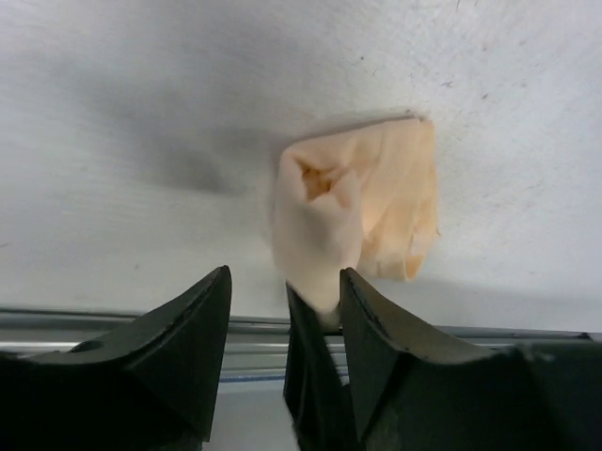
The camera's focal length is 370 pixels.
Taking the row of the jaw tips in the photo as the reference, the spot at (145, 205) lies above it.
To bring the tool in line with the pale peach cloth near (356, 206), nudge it right.
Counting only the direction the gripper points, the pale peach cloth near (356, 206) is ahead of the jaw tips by 0.8 inches.
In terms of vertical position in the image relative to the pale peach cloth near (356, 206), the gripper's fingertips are further down.
